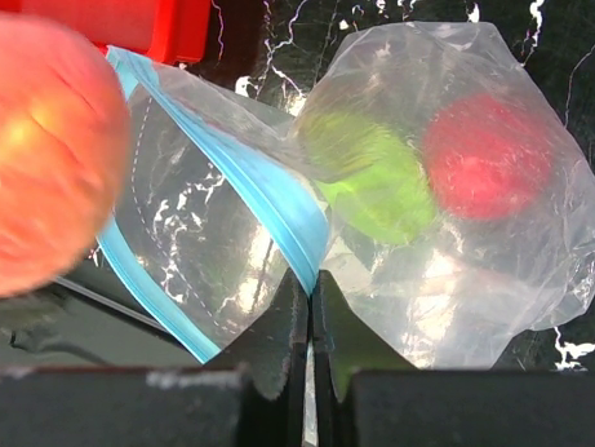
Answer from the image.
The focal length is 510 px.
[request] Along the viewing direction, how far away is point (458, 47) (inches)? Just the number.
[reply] 13.2
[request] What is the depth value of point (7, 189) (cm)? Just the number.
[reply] 10.2
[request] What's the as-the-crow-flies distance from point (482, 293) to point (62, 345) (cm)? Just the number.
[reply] 39.4
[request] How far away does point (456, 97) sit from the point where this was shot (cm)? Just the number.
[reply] 33.7
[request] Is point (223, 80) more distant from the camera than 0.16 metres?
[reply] yes
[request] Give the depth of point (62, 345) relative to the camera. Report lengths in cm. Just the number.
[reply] 50.0
